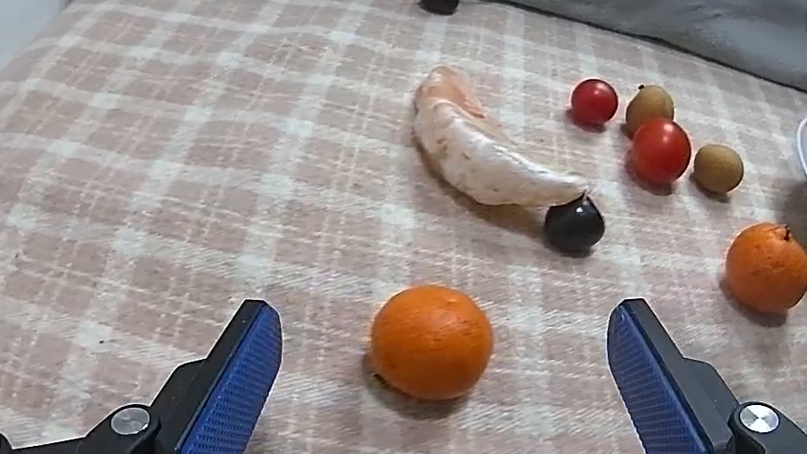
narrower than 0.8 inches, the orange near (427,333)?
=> no
